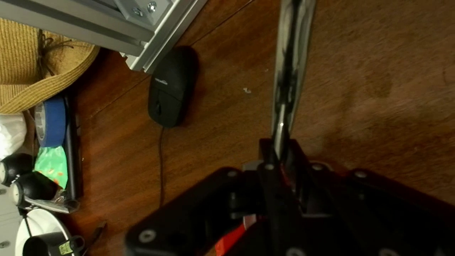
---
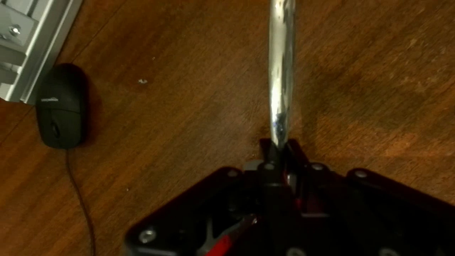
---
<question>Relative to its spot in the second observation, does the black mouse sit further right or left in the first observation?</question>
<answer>right</answer>
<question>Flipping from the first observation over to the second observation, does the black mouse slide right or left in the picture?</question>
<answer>left</answer>
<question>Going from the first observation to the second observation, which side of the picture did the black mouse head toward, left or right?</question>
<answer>left</answer>
